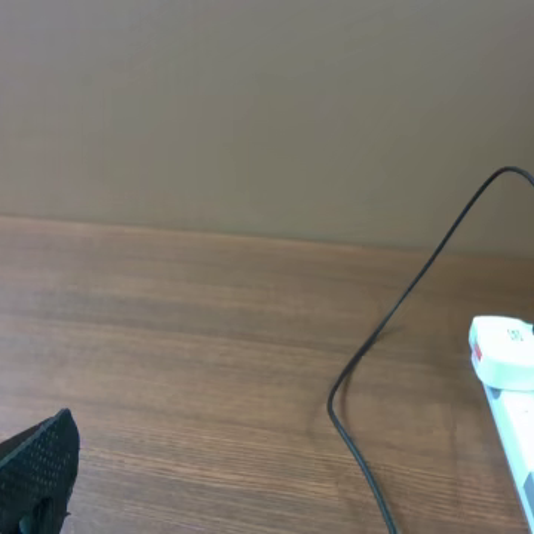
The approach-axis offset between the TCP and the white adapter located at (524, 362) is 8 in.
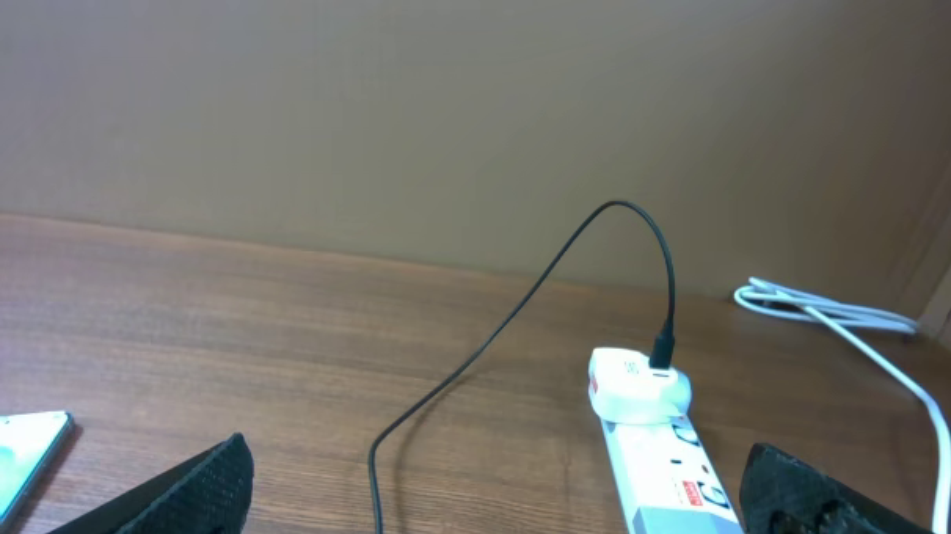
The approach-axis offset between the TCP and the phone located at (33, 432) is 7 in.
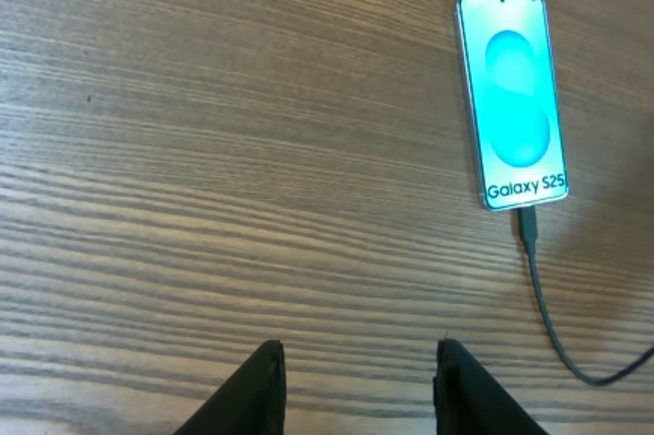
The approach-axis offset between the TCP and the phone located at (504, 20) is 11 in.
